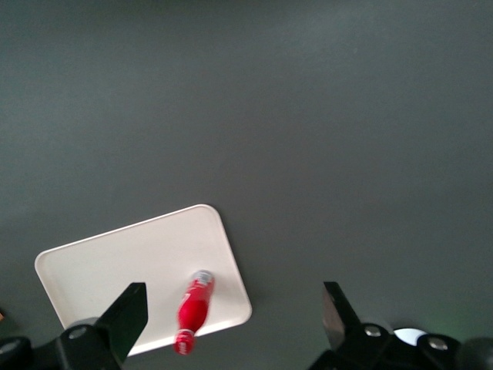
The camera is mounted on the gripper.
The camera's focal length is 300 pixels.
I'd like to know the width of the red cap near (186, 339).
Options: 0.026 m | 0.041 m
0.026 m
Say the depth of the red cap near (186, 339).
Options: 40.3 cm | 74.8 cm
40.3 cm
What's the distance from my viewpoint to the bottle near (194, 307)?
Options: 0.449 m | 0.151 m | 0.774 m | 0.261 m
0.449 m
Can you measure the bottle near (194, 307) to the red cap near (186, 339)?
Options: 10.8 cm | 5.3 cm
5.3 cm
